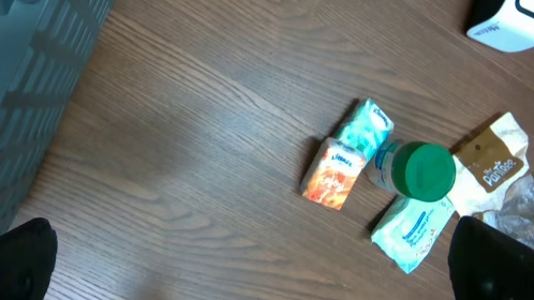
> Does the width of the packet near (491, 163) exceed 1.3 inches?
yes
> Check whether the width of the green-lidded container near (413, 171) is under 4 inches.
yes
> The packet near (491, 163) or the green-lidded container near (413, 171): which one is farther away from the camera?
the packet
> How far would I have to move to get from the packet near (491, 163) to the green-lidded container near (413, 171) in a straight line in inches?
7.1 inches
